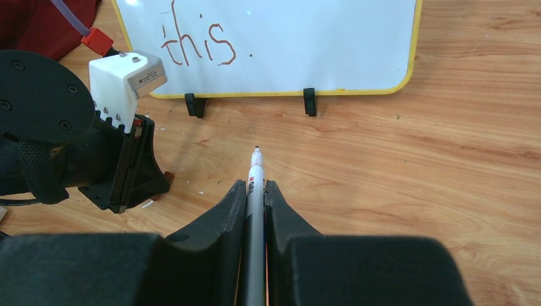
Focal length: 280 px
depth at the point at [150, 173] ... 0.310 metres
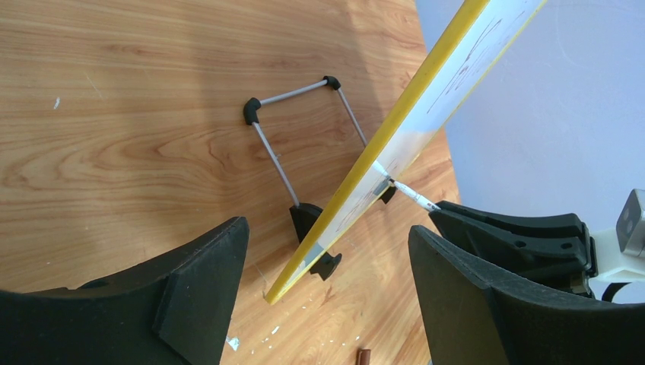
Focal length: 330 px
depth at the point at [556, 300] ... 0.061 metres
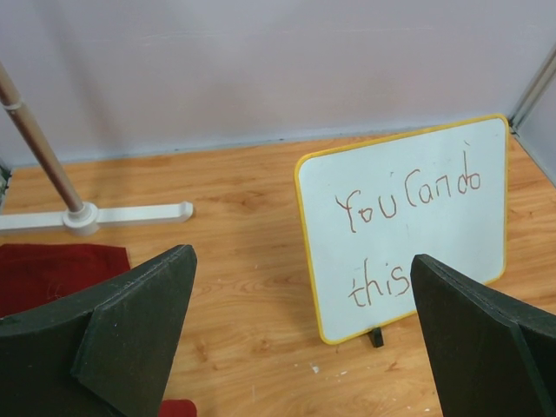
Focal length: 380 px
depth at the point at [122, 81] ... 0.682 metres
